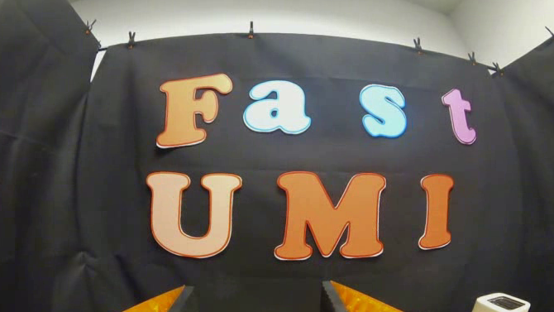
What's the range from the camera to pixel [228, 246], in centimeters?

about 73.7 centimeters

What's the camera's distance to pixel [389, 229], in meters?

about 0.778 meters

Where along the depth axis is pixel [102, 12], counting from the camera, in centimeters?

about 141.7 centimeters

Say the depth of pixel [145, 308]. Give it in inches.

about 4.5 inches

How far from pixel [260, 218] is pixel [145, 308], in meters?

about 0.667 meters

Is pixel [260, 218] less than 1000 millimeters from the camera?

yep

